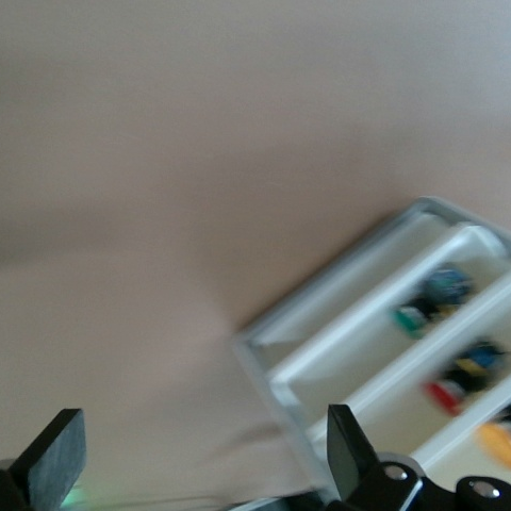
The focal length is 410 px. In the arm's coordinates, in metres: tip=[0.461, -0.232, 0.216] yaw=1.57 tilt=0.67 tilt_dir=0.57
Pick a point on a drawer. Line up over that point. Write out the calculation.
Drawer: pixel (444, 448)
Spot straight below the gripper: (109, 185)
Error right in the picture ~ 0.183 m
Error up in the picture ~ -0.158 m
Picture right, in the arm's axes = (cos(yaw), sin(yaw)) = (cos(1.57), sin(1.57)) = (0.001, 1.000)
Picture up, in the arm's axes = (-sin(yaw), cos(yaw)) = (-1.000, 0.001)
Move = error right * picture right + error up * picture up = 0.183 * (0.001, 1.000) + (-0.158) * (-1.000, 0.001) = (0.158, 0.183) m
Target = tip + move = (0.461, -0.232) + (0.158, 0.183) = (0.619, -0.049) m
Distance to move = sqrt(0.158**2 + 0.183**2) = 0.242 m
Already lined up (within 0.02 m)? 0.242 >= 0.02, so no
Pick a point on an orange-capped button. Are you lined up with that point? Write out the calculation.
Orange-capped button: pixel (504, 439)
Spot straight below the gripper: (109, 185)
Error right in the picture ~ 0.260 m
Error up in the picture ~ -0.192 m
Picture right, in the arm's axes = (cos(yaw), sin(yaw)) = (cos(1.57), sin(1.57)) = (0.001, 1.000)
Picture up, in the arm's axes = (-sin(yaw), cos(yaw)) = (-1.000, 0.001)
Move = error right * picture right + error up * picture up = 0.260 * (0.001, 1.000) + (-0.192) * (-1.000, 0.001) = (0.192, 0.260) m
Target = tip + move = (0.461, -0.232) + (0.192, 0.260) = (0.653, 0.028) m
Distance to move = sqrt(0.192**2 + 0.260**2) = 0.323 m
Lined up (within 0.02 m)? 0.323 >= 0.02, so no
